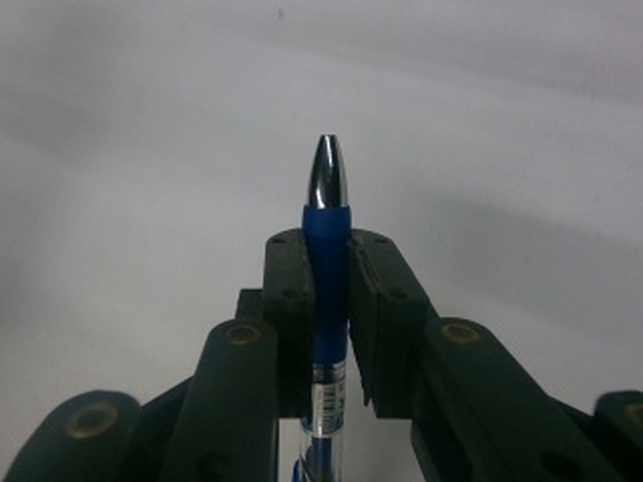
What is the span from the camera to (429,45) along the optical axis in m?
0.153

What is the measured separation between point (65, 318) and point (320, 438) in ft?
0.493

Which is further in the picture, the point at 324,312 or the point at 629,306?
the point at 629,306

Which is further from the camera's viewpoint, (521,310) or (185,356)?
(185,356)

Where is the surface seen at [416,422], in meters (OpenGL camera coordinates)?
(0.016, -0.031, -0.077)

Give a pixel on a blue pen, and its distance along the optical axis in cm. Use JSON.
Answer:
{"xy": [326, 231], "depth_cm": 9.7}

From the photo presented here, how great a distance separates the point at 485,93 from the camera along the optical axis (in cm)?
14.6

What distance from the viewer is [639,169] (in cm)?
13.2

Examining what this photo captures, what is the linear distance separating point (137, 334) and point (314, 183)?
128 mm

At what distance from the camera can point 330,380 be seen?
107 millimetres

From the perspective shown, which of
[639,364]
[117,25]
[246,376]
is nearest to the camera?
[246,376]

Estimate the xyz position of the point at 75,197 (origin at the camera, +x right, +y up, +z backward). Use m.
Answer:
(-0.118, 0.021, -0.201)

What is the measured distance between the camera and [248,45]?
0.578 feet

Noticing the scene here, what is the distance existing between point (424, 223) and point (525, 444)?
10.3 centimetres

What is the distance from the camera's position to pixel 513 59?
14.4cm

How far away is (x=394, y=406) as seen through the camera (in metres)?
0.080

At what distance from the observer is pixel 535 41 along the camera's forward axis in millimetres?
142

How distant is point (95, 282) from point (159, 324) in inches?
1.62
